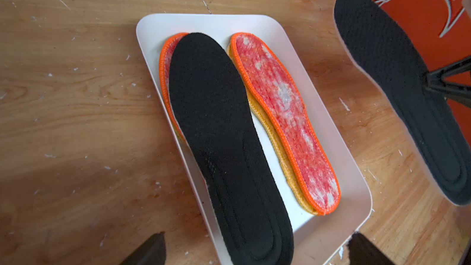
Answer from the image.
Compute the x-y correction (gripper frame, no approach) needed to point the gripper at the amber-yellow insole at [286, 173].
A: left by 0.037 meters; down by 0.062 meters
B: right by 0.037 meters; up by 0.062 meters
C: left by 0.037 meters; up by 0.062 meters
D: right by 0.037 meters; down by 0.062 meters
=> D: right by 0.037 meters; down by 0.062 meters
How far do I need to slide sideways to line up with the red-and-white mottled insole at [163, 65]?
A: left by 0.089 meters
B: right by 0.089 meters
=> A: left by 0.089 meters
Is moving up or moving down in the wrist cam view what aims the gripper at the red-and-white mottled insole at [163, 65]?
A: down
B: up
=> B: up
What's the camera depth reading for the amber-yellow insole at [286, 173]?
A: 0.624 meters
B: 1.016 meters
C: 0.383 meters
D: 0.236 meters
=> D: 0.236 meters
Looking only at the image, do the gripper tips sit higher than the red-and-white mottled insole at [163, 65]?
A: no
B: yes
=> A: no
